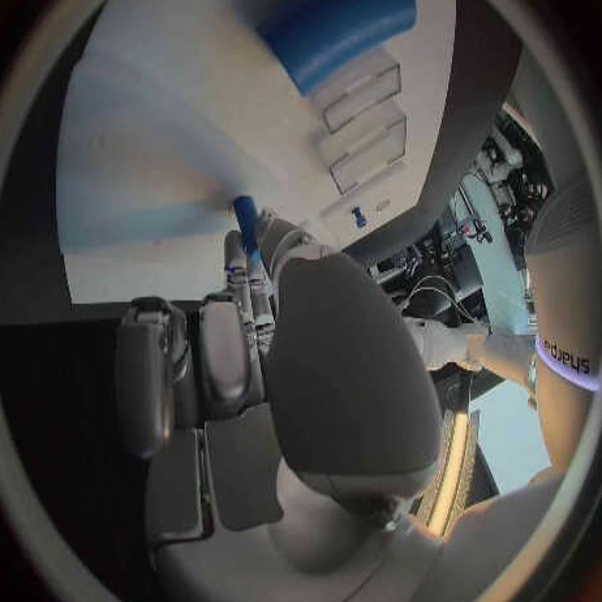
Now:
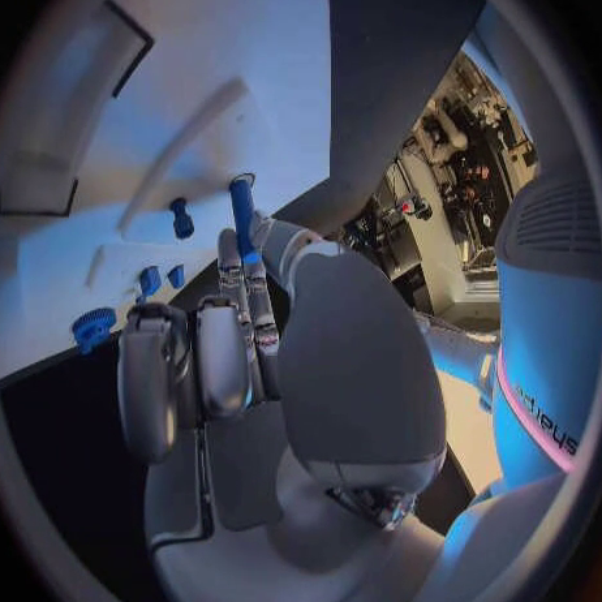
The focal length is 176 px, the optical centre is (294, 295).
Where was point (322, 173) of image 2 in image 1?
[414, 203]
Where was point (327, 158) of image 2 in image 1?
[419, 194]
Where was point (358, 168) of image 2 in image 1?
[434, 199]
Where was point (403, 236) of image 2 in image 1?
[465, 260]
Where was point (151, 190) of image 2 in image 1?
[352, 199]
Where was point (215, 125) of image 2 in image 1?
[389, 178]
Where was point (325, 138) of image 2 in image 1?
[421, 183]
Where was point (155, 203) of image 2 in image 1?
[349, 207]
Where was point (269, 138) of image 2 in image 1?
[400, 184]
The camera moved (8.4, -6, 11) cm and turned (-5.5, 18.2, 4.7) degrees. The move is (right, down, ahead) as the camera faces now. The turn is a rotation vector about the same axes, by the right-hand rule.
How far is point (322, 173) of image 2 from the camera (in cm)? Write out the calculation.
In image 1: (414, 203)
Lens distortion: too large to triangulate
Depth by eye ≈ 19.7 cm
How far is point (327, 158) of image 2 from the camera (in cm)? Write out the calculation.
In image 1: (419, 194)
Lens distortion: too large to triangulate
Depth by eye ≈ 16.9 cm
